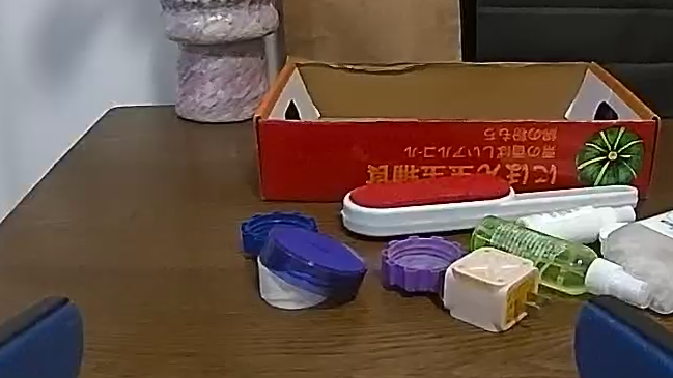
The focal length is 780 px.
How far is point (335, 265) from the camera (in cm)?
46.0
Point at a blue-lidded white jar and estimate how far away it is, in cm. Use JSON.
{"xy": [310, 268], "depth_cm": 45.4}
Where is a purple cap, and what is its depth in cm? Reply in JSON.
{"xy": [419, 263], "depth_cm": 48.0}
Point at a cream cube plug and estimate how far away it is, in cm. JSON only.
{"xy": [492, 294], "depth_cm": 42.9}
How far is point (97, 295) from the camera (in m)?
0.487
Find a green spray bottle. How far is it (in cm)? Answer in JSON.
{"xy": [559, 266], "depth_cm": 46.6}
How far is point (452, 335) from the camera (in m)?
0.433
